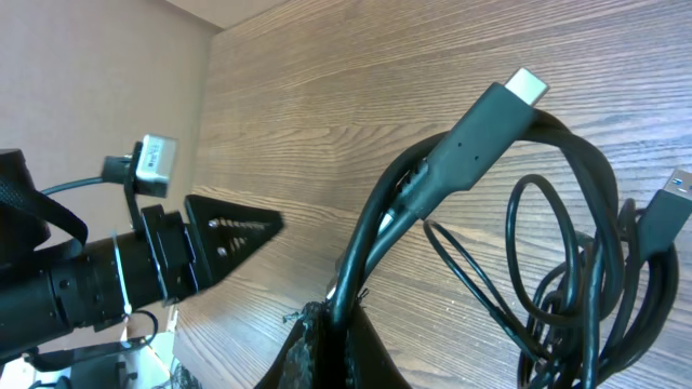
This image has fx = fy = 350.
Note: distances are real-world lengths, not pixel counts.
Going straight from the point at (56,26) to the point at (294,143) covers 520 mm.
Depth comparison of the point at (294,143) and the point at (636,144): the farther is the point at (294,143).
Between the point at (130,69) and the point at (519,45), the lens is nearest to the point at (519,45).
In this image, the depth of the point at (300,244) is roughly 578 mm.
Measured from the camera, the point at (409,120) is 454 mm away.
The segment joining the point at (636,144) and the point at (409,120) has a length of 234 mm.
The direct distance between the point at (519,45) and the point at (130,69) works out to 767 mm.
The depth at the point at (56,26) is 664 mm.
